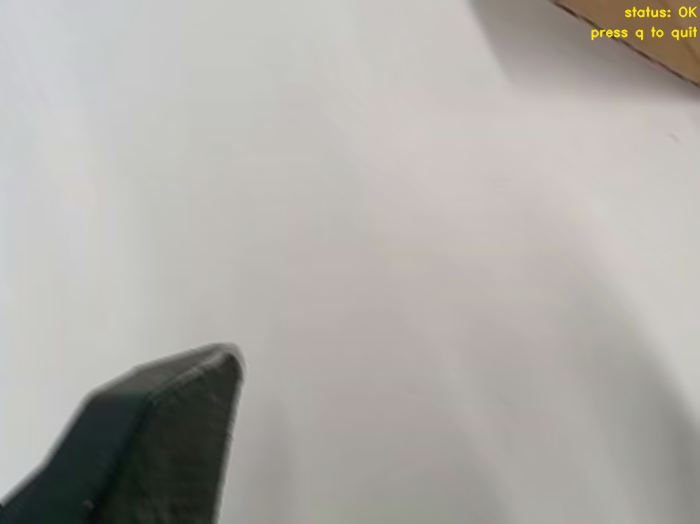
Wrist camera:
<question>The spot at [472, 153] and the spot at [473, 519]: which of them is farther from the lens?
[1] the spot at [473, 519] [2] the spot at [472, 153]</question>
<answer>2</answer>
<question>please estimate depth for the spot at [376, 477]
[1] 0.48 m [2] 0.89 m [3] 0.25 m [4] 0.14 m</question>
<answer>4</answer>
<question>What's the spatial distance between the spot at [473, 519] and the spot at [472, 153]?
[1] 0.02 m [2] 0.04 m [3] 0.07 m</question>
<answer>3</answer>
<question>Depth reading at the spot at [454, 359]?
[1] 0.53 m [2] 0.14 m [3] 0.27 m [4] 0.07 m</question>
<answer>2</answer>
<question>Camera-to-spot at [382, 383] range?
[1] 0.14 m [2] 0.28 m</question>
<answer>1</answer>
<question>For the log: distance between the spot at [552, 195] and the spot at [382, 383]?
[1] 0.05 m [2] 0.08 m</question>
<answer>1</answer>
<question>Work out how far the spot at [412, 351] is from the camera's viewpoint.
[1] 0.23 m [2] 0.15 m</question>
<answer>2</answer>
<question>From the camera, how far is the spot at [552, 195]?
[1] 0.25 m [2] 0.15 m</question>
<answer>2</answer>
